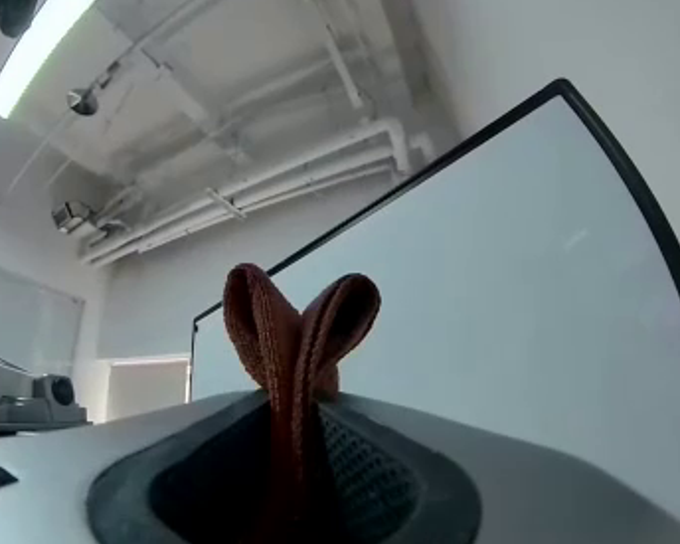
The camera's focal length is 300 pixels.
1. Please determine how far apart the cloth @ 291,335 and the spot at pixel 461,224 are. Answer in metres.
0.34
2. i need the depth for the spot at pixel 329,8
Answer in metres.
1.57
3. Of the spot at pixel 461,224 and the cloth @ 291,335, is the latter farther from the camera?
No.
4. Is the spot at pixel 172,194 more in the foreground than the spot at pixel 72,101?
No.
5. Which is the far one, the spot at pixel 248,58 or the spot at pixel 378,325?
spot at pixel 248,58
6. Give the depth of the spot at pixel 303,230 relative to the camera. Answer in metres.
2.20
7. how far away is the spot at pixel 72,101 from the spot at pixel 303,230
Answer in metres.
1.75
